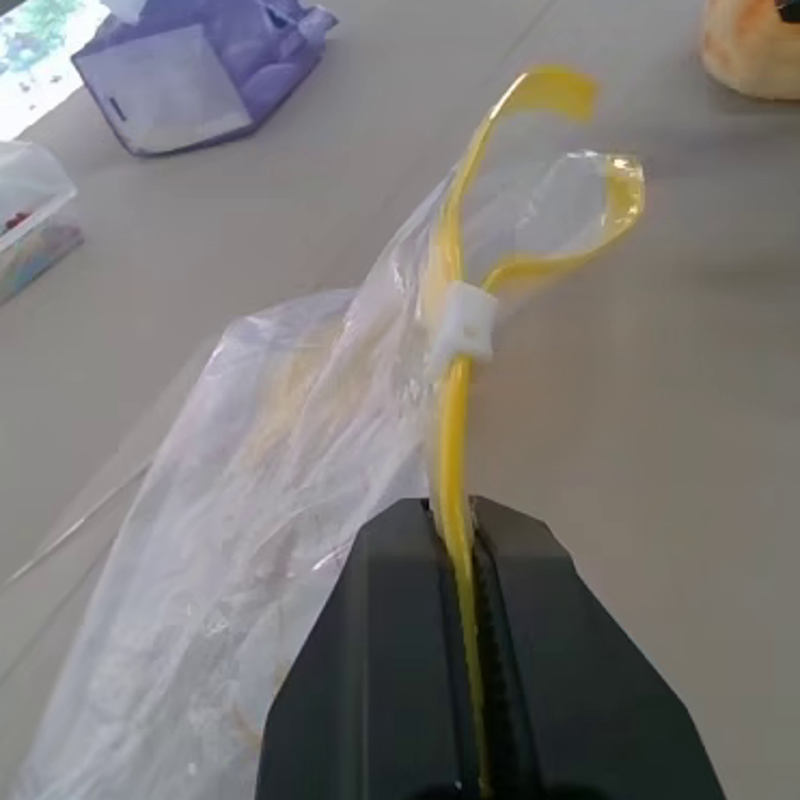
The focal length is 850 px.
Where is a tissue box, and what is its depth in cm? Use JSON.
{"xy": [199, 52], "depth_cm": 41.2}
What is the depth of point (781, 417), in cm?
18.6
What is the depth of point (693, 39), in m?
0.332
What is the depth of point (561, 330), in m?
0.234
